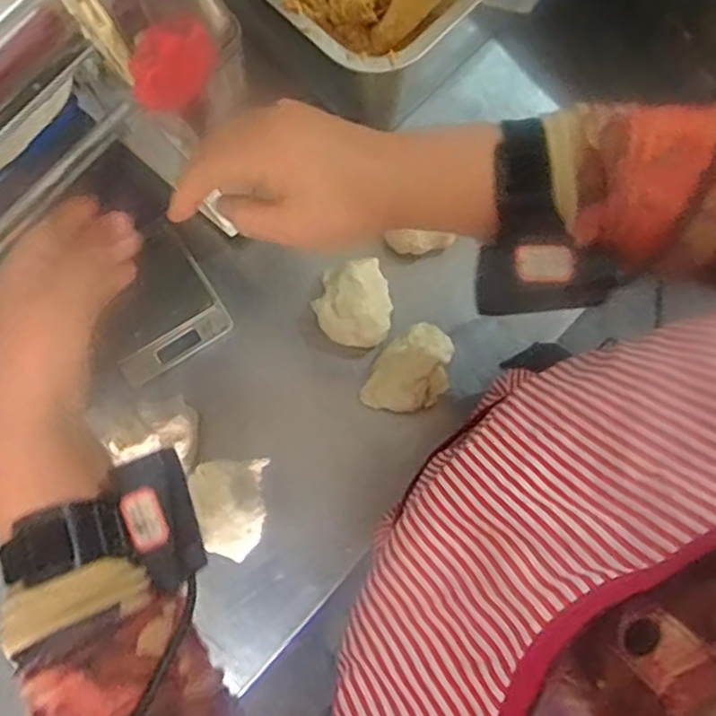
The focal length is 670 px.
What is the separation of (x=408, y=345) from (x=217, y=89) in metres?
0.253

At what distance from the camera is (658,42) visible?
0.607 m

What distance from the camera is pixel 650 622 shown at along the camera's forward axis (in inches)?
8.97

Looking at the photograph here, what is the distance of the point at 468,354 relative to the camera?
616 millimetres

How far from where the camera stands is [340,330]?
22.88 inches

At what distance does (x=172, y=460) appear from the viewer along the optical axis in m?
0.359

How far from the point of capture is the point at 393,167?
33.6cm

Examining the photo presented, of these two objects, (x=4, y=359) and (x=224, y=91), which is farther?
(x=224, y=91)

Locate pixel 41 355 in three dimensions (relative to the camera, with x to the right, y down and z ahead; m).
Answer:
(-0.165, -0.001, 0.350)

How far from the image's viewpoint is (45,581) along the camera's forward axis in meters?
0.333

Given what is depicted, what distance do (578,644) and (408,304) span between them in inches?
15.88

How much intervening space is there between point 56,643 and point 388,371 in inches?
12.77

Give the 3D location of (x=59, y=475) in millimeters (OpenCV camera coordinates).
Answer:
(-155, 61, 350)

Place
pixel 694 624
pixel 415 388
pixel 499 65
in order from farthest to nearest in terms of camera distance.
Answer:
1. pixel 499 65
2. pixel 415 388
3. pixel 694 624

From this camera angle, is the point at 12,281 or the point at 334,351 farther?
the point at 334,351

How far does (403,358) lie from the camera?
56.5 cm

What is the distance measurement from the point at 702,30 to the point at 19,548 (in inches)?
25.16

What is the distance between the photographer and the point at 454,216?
0.343 meters

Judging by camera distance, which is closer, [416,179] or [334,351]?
[416,179]

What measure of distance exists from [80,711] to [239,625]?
0.262 metres

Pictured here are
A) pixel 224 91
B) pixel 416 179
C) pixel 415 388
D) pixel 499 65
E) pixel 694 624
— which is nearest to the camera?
pixel 694 624

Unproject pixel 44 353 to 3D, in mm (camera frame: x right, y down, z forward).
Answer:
(-164, -2, 351)

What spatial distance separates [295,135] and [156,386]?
32.6 centimetres
